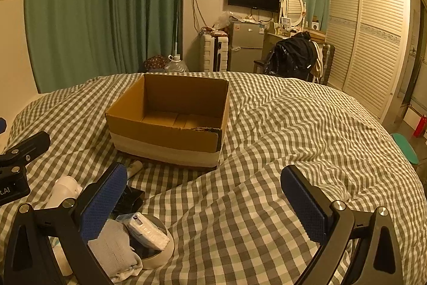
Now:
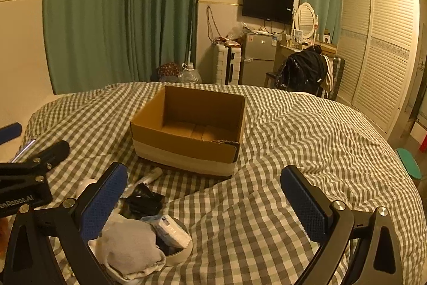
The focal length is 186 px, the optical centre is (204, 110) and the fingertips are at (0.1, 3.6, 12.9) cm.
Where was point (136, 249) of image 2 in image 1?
[107, 251]
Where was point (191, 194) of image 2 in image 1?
[172, 188]
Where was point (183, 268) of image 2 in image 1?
[162, 272]
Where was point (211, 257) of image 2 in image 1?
[192, 261]
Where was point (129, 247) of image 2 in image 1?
[101, 249]
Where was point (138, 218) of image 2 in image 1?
[114, 217]
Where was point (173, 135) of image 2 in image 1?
[151, 124]
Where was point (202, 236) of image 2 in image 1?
[184, 236]
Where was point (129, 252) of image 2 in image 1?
[101, 255]
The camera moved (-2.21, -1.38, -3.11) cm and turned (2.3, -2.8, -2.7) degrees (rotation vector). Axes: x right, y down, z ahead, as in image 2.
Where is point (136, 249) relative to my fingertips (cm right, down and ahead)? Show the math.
Match in image 1: (107, 251)
Lens distortion: too large to triangulate
Depth ≈ 16.0 cm
Right of the camera ≈ -7.9 cm
Down from the camera ≈ 16.1 cm
Offset = (right, down, depth) − fingertips = (-7.9, 16.1, 16.0) − (0.1, 3.6, 12.9) = (-8.0, 12.5, 3.1) cm
Between the fingers? no
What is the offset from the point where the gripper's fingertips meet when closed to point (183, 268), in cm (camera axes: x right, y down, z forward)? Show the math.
Match in image 1: (162, 272)
Lens distortion: too large to triangulate
Depth ≈ 16.9 cm
Right of the camera ≈ -2.7 cm
Down from the camera ≈ 19.8 cm
Offset = (right, down, depth) − fingertips = (-2.7, 19.8, 16.9) − (0.1, 3.6, 12.9) = (-2.8, 16.2, 4.0) cm
Between the fingers? no
